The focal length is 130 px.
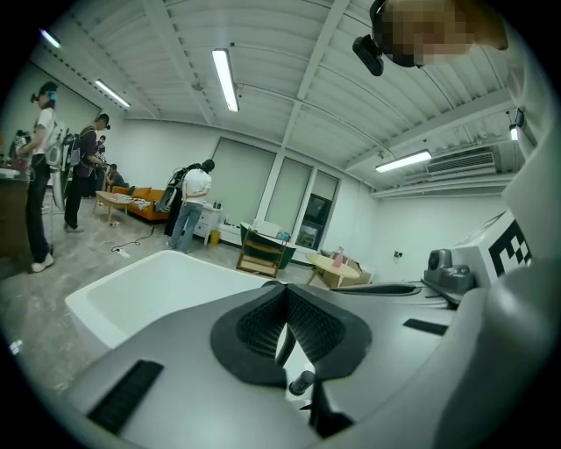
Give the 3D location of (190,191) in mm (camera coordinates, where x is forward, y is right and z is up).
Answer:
(1700, -1357, 457)

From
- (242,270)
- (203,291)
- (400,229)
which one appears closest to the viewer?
(203,291)

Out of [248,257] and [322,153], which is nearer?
[248,257]

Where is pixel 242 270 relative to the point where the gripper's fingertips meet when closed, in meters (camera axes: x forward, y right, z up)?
(1.859, -0.640, -0.708)

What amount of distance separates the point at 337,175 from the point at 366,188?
1.04m

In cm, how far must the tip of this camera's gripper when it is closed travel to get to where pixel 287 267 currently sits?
277.6

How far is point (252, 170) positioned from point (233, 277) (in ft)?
9.27

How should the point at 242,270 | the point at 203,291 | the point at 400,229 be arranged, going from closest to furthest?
the point at 203,291
the point at 242,270
the point at 400,229

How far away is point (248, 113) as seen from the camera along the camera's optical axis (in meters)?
2.18

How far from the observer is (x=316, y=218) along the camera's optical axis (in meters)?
3.42

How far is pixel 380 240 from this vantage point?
121.52 inches

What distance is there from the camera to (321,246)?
3.33 meters

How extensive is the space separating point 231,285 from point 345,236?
3.30 m

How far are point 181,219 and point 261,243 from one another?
1.40m

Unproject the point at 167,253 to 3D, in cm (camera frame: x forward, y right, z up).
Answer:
(68.5, -74.1, -20.4)

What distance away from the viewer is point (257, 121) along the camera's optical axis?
2397mm

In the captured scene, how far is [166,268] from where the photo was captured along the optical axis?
65.8cm

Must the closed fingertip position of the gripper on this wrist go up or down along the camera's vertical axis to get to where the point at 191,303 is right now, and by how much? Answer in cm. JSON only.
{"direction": "down", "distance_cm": 48.8}

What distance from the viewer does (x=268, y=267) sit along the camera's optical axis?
2069 mm

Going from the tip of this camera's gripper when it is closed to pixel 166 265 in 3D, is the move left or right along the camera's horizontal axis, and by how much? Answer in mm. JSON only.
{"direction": "left", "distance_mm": 744}

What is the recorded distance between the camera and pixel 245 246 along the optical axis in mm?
2242

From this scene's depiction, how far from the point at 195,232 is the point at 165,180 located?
5.764ft

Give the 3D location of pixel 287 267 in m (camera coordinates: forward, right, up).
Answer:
(2.777, 0.121, -0.970)

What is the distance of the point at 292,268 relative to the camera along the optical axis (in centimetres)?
276.4

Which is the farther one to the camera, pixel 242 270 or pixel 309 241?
pixel 309 241

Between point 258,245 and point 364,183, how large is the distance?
3407mm

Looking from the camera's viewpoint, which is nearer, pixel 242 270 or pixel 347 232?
pixel 242 270
